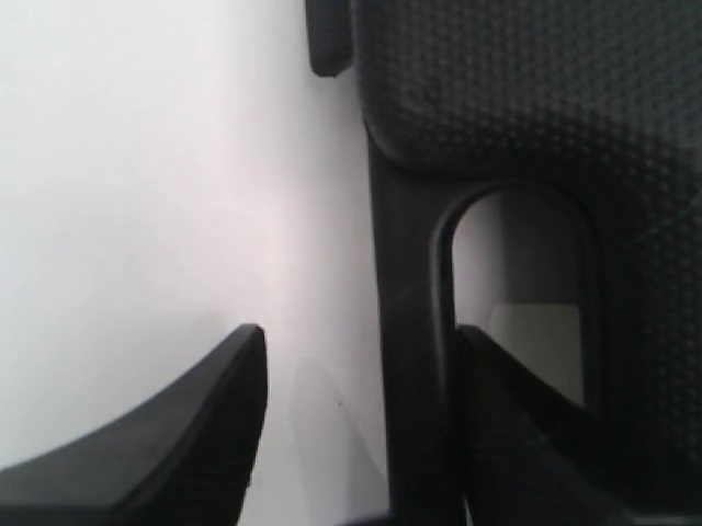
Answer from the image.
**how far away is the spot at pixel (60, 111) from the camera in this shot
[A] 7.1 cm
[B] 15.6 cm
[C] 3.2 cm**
[B] 15.6 cm

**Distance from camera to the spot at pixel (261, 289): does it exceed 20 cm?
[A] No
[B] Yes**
[A] No

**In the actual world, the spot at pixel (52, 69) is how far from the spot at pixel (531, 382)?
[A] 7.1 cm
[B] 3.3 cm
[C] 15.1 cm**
[C] 15.1 cm

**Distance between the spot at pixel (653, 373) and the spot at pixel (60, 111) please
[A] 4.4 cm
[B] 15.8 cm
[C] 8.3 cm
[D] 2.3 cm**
[B] 15.8 cm

